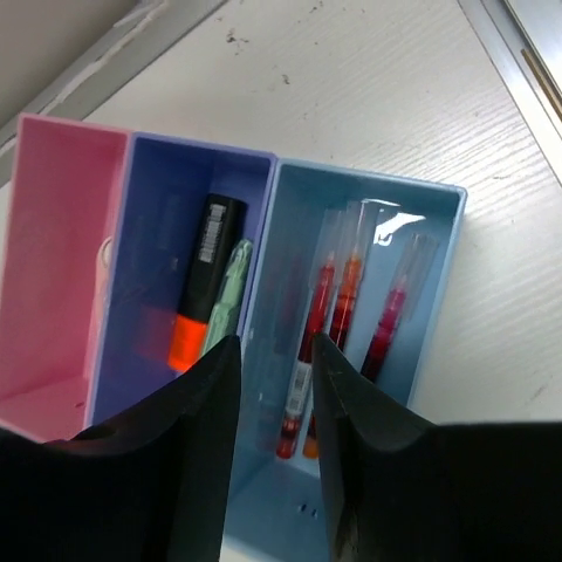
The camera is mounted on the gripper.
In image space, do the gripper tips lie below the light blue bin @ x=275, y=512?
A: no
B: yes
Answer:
A
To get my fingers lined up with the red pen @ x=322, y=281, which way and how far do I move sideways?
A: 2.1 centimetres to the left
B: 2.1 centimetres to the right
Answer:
B
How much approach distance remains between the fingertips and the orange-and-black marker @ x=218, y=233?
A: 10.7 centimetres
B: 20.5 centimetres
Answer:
A
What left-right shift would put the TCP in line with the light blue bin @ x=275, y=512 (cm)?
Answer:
0.3 centimetres to the left
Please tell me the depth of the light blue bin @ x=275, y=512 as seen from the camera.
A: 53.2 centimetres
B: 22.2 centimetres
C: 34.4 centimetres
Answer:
B
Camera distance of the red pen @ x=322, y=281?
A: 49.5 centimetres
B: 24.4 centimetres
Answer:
B
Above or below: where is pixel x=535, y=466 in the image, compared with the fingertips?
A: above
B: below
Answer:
B
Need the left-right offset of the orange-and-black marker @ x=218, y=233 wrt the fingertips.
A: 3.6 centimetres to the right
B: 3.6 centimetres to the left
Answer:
B
